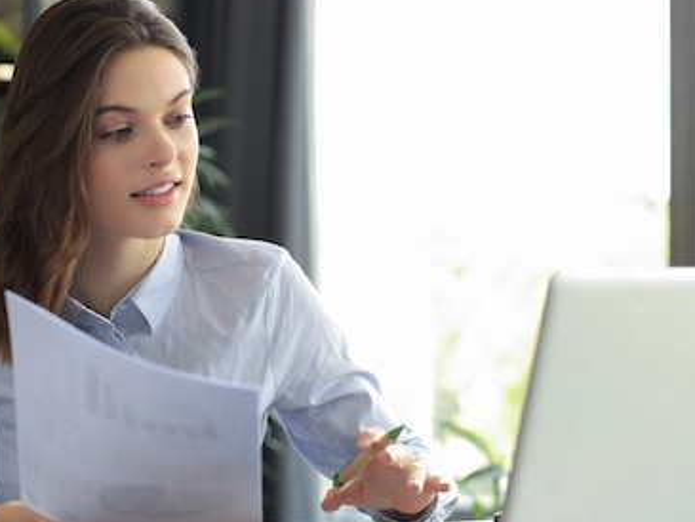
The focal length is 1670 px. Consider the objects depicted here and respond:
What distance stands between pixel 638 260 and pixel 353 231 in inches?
39.5

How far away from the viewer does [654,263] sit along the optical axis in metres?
3.48

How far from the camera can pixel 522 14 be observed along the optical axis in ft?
12.7

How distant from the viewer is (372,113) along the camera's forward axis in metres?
4.29

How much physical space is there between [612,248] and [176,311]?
6.31 feet

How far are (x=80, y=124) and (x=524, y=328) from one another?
2261mm

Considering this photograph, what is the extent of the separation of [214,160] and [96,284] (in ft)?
8.69

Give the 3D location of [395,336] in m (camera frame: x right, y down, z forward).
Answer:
(0.12, 0.19, 4.20)

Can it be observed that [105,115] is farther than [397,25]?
No

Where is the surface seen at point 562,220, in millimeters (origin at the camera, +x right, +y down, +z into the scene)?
(476, -90, 3730)

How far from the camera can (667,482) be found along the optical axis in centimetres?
137

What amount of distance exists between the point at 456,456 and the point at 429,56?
0.98 metres

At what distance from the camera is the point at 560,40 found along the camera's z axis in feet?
12.3

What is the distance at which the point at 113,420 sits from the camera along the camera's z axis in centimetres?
121

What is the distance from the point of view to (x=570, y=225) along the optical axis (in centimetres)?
371

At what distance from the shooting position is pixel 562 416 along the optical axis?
123 centimetres

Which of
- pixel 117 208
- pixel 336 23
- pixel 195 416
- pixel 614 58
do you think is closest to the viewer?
pixel 195 416

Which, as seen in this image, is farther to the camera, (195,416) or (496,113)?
(496,113)

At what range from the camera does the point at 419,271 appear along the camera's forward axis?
4.14 meters

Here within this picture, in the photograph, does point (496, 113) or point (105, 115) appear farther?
point (496, 113)

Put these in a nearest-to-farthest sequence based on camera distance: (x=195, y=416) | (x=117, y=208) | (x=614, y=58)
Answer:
(x=195, y=416) < (x=117, y=208) < (x=614, y=58)

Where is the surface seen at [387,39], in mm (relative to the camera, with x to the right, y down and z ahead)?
(100, -560, 4245)

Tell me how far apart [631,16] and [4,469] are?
2205 millimetres
